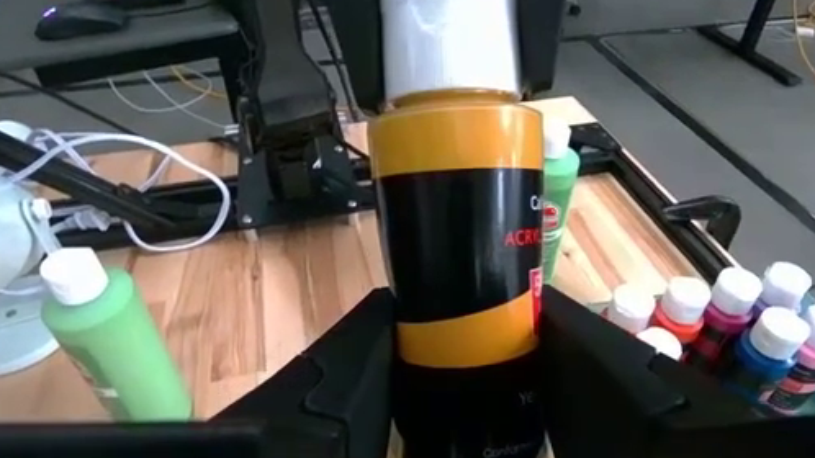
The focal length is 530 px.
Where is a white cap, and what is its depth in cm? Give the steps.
Position in the image: (74, 277)
Endpoints: (61, 248), (87, 301)
Apparent size = sqrt((87 - 61)**2 + (301 - 248)**2) = 59 px
Actual size ~ 3.3 cm
Depth = focal length * actual size / apparent size = 530 * 3.3 / 59 = 29.6 cm
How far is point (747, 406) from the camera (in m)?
0.061
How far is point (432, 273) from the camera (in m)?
0.091
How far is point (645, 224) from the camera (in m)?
0.561
